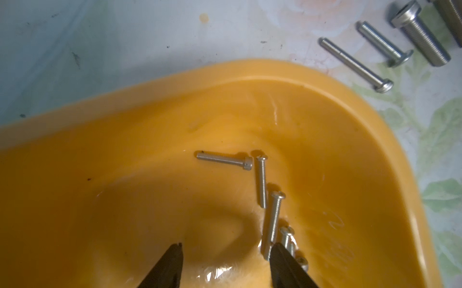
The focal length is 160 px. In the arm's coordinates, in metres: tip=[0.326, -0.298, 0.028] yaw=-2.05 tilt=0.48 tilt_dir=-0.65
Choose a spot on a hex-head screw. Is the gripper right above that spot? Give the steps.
Hex-head screw: pixel (278, 195)
Where the gripper would land: (224, 236)
Error right in the picture: about 0.036 m
Error up in the picture: about 0.024 m
Picture right, in the arm's axes = (cos(yaw), sin(yaw)) = (cos(-2.05), sin(-2.05)) = (-0.461, -0.887)
Picture up, in the arm's axes = (-sin(yaw), cos(yaw)) = (0.887, -0.461)
Move = error right * picture right + error up * picture up = 0.036 * (-0.461, -0.887) + 0.024 * (0.887, -0.461) = (0.005, -0.043) m
Goal = tip + move = (0.326, -0.298) + (0.005, -0.043) = (0.331, -0.341) m
Distance to move = sqrt(0.005^2 + (-0.043)^2) = 0.043 m
Lined up (within 0.02 m)? 0.043 >= 0.02, so no
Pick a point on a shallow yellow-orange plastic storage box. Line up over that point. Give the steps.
Shallow yellow-orange plastic storage box: pixel (109, 192)
Where the gripper would land: (224, 236)
Error right in the picture: about -0.072 m
Error up in the picture: about 0.029 m
Picture right, in the arm's axes = (cos(yaw), sin(yaw)) = (cos(-2.05), sin(-2.05)) = (-0.461, -0.887)
Picture up, in the arm's axes = (-sin(yaw), cos(yaw)) = (0.887, -0.461)
Move = error right * picture right + error up * picture up = -0.072 * (-0.461, -0.887) + 0.029 * (0.887, -0.461) = (0.059, 0.050) m
Goal = tip + move = (0.326, -0.298) + (0.059, 0.050) = (0.385, -0.248) m
Distance to move = sqrt(0.059^2 + 0.050^2) = 0.077 m
Already lined up (within 0.02 m)? 0.077 >= 0.02, so no
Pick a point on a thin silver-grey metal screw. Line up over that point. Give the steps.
Thin silver-grey metal screw: pixel (382, 84)
Where the gripper would land: (224, 236)
Error right in the picture: about 0.111 m
Error up in the picture: about 0.095 m
Picture right, in the arm's axes = (cos(yaw), sin(yaw)) = (cos(-2.05), sin(-2.05)) = (-0.461, -0.887)
Picture up, in the arm's axes = (-sin(yaw), cos(yaw)) = (0.887, -0.461)
Move = error right * picture right + error up * picture up = 0.111 * (-0.461, -0.887) + 0.095 * (0.887, -0.461) = (0.033, -0.142) m
Goal = tip + move = (0.326, -0.298) + (0.033, -0.142) = (0.359, -0.440) m
Distance to move = sqrt(0.033^2 + (-0.142)^2) = 0.146 m
Already lined up (within 0.02 m)? 0.146 >= 0.02, so no
